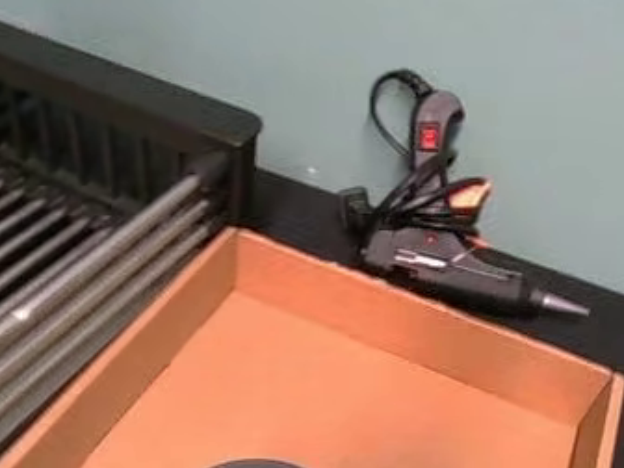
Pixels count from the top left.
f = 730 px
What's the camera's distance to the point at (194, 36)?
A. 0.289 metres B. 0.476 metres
B.
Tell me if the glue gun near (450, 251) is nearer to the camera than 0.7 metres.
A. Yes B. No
A.
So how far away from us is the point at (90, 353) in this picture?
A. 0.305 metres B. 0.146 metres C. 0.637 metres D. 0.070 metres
A.
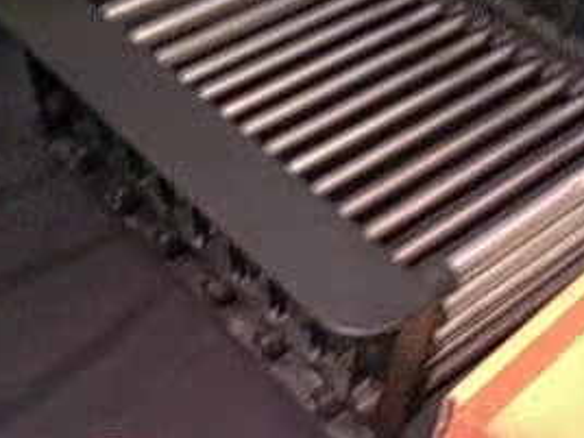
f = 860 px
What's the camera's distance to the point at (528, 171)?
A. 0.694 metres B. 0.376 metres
B.
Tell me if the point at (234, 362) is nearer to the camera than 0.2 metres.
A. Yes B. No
B.
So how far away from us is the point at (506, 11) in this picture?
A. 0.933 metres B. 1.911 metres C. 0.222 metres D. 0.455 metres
D.
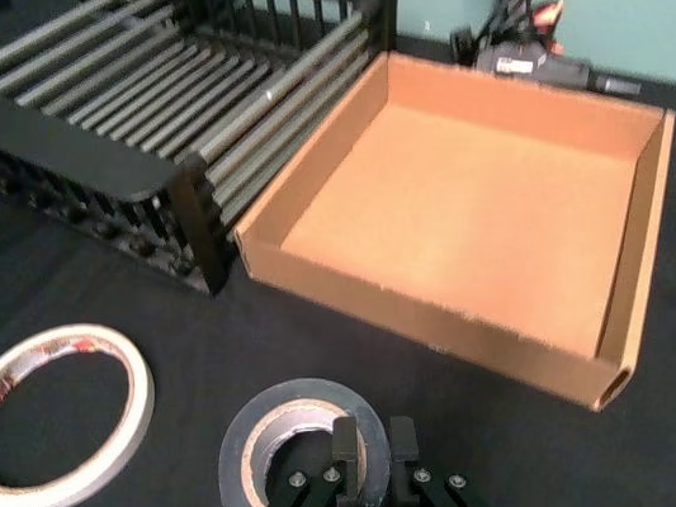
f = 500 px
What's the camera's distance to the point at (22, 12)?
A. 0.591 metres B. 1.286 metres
A.
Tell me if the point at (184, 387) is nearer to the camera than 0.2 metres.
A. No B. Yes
A.
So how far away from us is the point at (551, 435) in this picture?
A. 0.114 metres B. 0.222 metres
B.
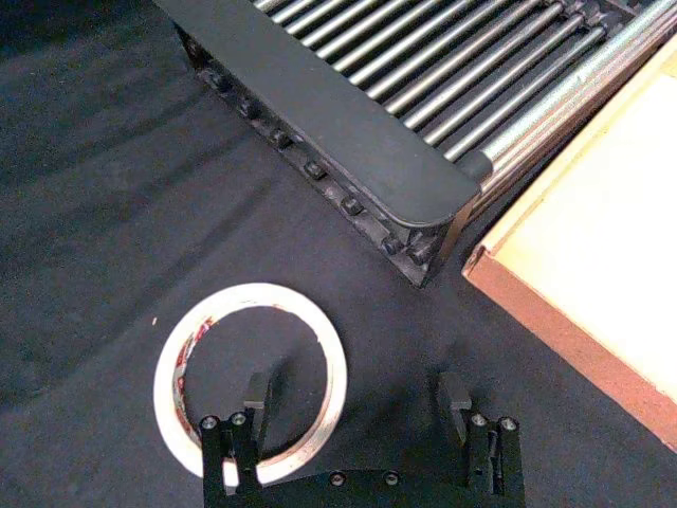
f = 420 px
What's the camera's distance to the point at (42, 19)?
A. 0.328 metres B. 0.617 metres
A.
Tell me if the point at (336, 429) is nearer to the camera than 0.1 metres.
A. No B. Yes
A.
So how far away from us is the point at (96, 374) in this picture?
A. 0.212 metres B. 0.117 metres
A.
